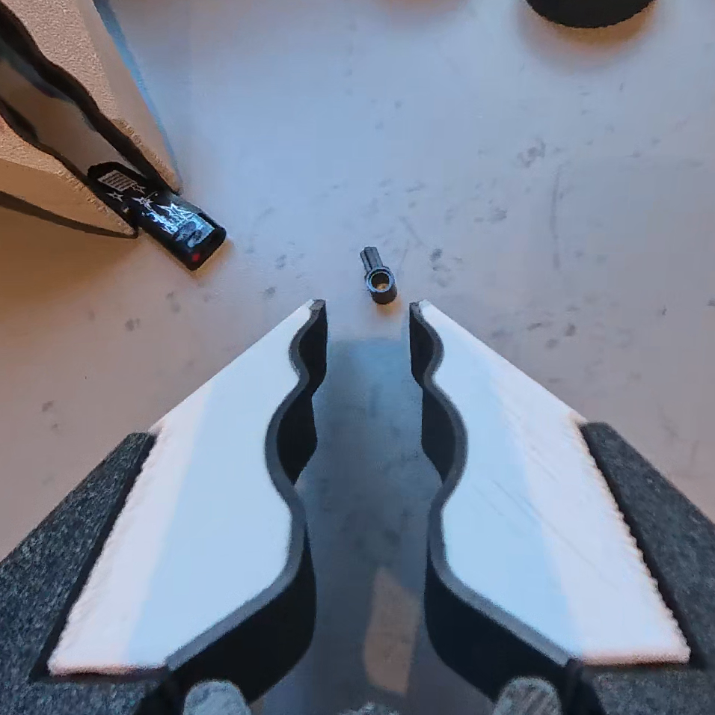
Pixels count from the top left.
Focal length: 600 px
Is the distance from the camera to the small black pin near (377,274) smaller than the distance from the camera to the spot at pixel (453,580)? no
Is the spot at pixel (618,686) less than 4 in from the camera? yes
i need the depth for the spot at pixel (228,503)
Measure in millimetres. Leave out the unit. 82
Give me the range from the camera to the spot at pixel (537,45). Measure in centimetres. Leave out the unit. 18.1
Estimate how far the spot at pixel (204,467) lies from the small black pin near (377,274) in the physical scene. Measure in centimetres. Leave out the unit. 8.8
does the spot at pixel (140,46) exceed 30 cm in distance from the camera no
